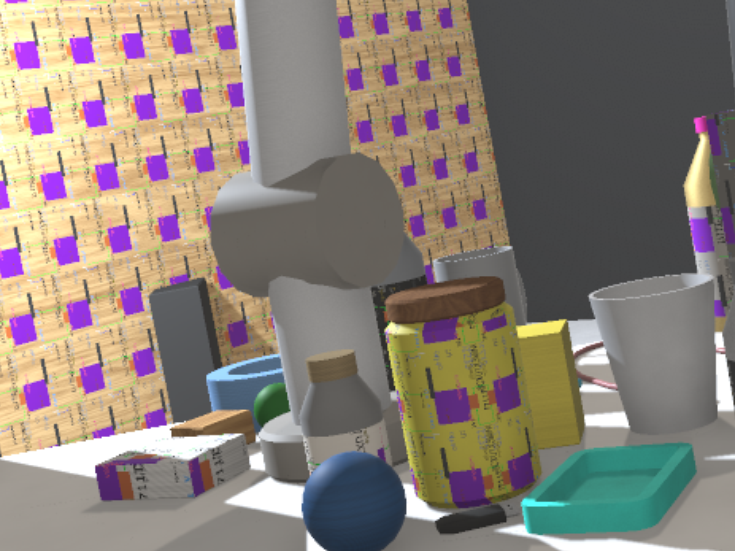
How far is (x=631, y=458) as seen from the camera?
2.734 feet

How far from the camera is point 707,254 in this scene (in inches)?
48.43

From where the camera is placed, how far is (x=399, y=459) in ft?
3.18

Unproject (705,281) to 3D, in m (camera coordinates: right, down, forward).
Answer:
(0.227, 0.004, 0.907)

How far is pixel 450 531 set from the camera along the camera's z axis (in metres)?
0.78

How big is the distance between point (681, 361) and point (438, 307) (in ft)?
0.63

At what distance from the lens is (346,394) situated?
80.9 cm

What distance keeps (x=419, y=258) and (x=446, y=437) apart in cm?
35.7

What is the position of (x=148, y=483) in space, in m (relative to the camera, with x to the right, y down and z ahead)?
(-0.160, 0.152, 1.010)

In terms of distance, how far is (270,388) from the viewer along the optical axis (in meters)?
1.15

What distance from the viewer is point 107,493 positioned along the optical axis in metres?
1.03

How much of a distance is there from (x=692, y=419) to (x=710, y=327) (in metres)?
0.06

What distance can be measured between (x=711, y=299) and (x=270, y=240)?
0.31m

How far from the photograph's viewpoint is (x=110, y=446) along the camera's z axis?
1.25m

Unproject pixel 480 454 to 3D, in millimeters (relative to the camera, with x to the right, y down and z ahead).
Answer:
(68, 108, 821)

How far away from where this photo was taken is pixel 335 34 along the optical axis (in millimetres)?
993
